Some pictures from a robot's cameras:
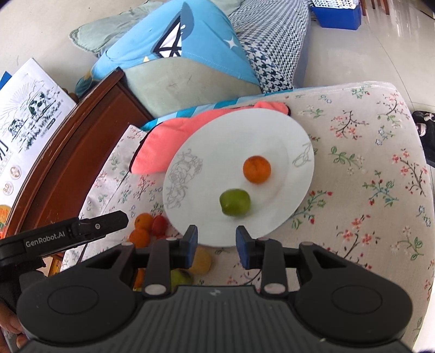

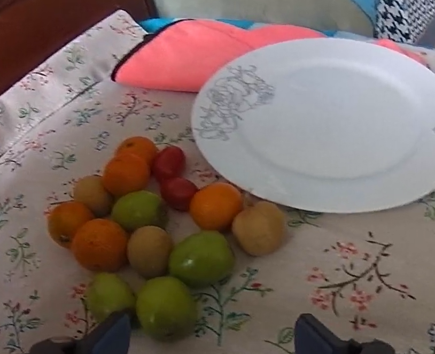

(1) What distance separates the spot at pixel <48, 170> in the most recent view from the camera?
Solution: 31.9 cm
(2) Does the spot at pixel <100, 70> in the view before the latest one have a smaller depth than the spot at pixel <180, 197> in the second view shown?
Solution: nope
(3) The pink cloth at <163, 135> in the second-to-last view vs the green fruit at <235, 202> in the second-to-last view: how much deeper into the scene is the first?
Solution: 15.6 cm
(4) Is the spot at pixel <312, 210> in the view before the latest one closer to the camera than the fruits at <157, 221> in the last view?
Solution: yep
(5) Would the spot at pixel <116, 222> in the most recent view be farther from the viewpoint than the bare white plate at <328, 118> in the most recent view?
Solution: nope
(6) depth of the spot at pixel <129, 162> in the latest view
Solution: 25.4 cm
